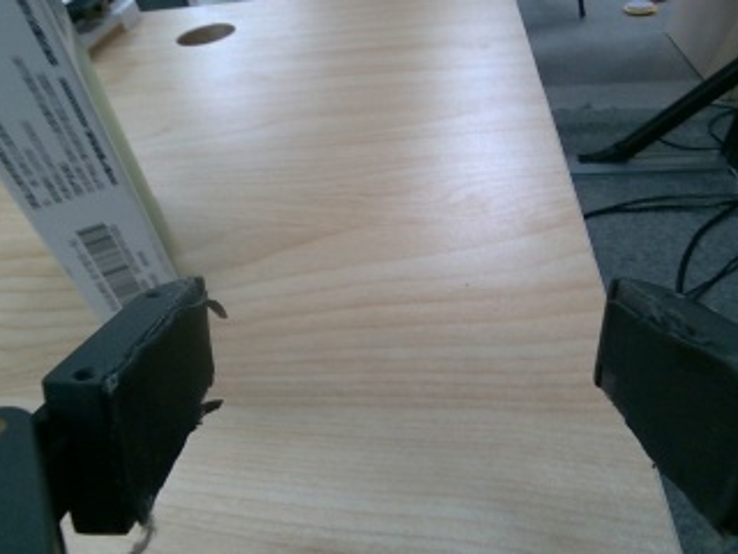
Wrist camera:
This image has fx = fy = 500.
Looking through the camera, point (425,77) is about 30.6 centimetres away.
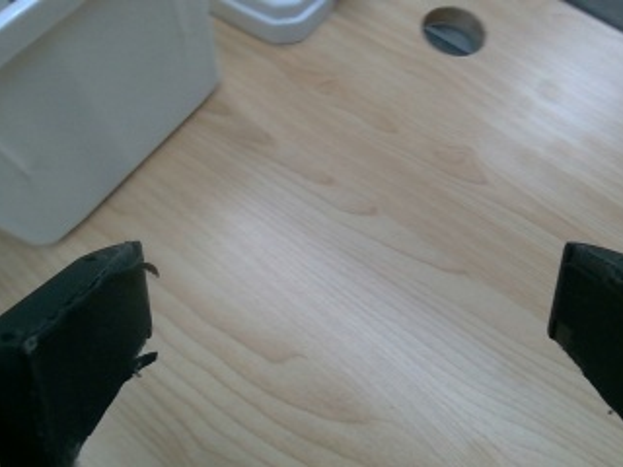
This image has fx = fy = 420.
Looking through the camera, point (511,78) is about 30.4 centimetres away.
